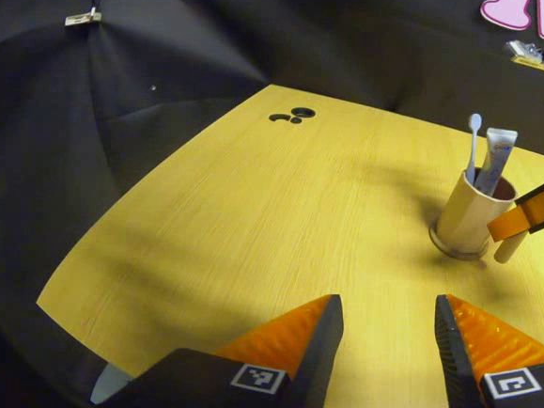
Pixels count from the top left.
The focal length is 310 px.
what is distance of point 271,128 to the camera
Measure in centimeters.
56.6
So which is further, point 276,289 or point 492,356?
point 276,289
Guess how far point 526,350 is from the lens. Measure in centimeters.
7.1
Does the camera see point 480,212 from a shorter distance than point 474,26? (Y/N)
Y.
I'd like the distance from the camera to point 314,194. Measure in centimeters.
42.8
